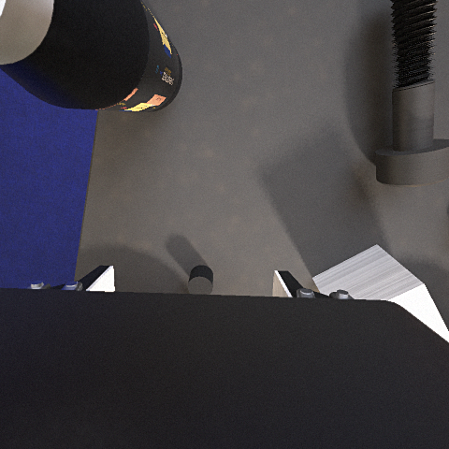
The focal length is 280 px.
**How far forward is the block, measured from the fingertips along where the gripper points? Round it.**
1 inch

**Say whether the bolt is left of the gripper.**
nope

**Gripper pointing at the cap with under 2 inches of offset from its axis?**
yep

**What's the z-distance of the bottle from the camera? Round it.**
3 inches

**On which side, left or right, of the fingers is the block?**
right

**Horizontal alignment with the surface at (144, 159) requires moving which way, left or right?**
left

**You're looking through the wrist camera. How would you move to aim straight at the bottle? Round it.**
left by 1 inch, up by 3 inches

